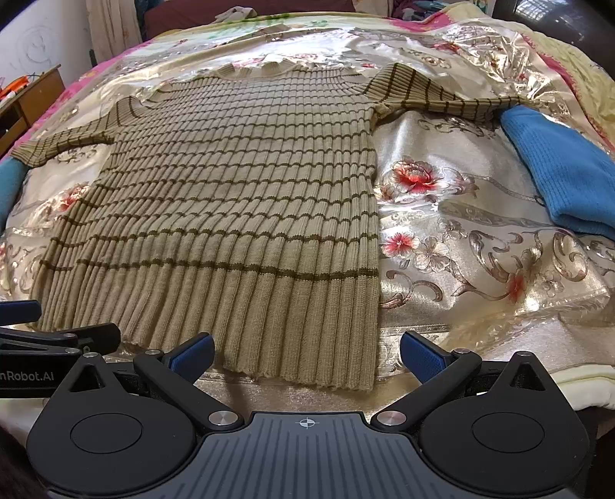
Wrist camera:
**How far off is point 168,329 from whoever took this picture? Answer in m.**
0.165 meters

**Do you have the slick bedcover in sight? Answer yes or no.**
Yes

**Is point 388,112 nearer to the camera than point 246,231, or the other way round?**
Point 246,231

